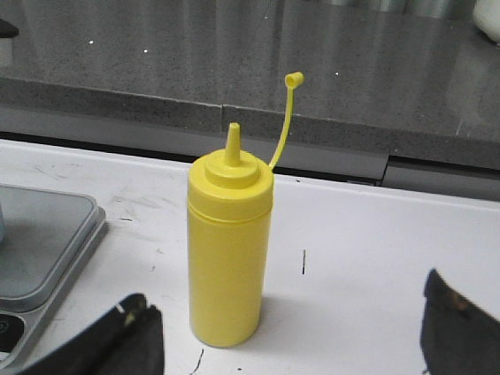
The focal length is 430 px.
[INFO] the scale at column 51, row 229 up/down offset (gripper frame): 10.3 centimeters down
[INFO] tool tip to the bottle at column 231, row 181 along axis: 17.6 centimeters
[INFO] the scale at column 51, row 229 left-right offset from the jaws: 22.6 centimeters left
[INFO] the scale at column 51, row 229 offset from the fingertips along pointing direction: 29.0 centimeters
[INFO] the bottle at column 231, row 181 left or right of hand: left
